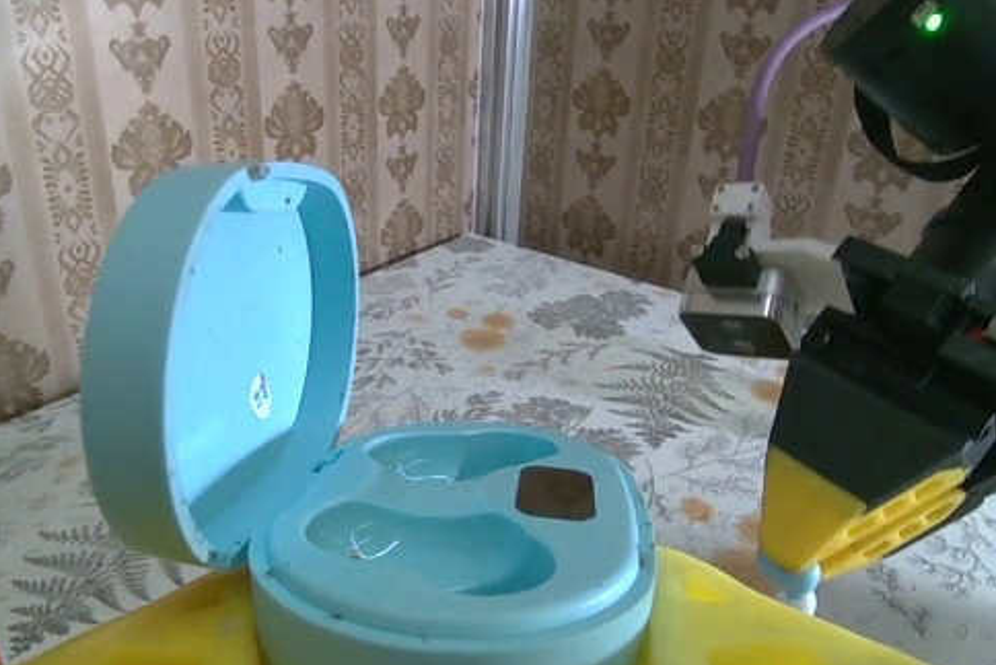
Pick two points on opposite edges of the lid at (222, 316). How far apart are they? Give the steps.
True span ~ 3.5 cm
Opposite edges: (200, 562), (236, 166)
Span in the image = sqrt((236 - 200)**2 + (562 - 166)**2) = 398 px
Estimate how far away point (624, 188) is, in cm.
86.0
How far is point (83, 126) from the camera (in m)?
0.56
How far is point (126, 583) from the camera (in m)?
0.42
